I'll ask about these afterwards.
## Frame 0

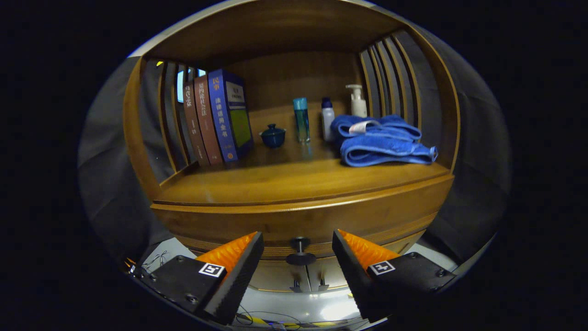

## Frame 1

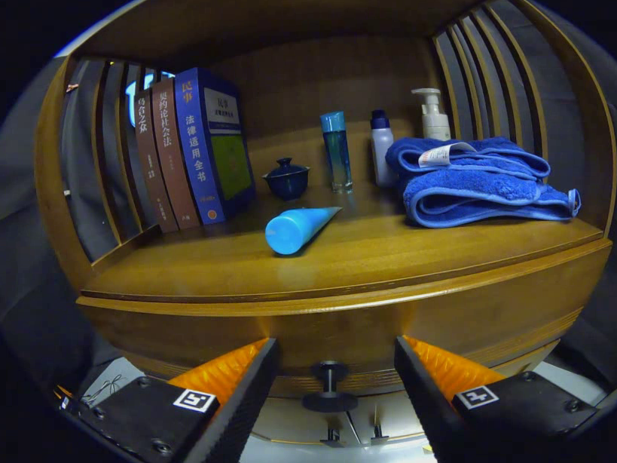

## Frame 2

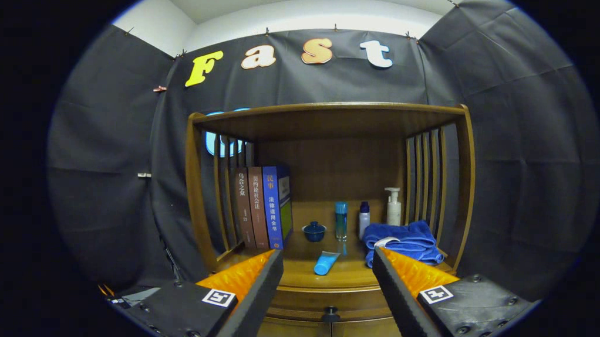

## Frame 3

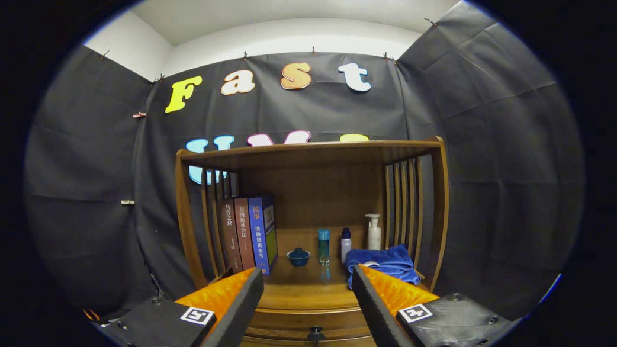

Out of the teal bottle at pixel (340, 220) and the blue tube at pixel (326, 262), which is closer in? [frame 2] The blue tube.
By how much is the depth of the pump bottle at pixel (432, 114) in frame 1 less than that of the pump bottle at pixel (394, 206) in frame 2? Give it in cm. 21.0 centimeters.
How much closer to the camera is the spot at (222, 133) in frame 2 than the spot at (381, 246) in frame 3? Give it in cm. 16.3 centimeters.
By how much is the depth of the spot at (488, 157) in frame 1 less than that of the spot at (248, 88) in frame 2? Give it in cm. 100.1 centimeters.
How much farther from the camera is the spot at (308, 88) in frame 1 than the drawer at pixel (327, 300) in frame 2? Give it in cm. 12.4 centimeters.
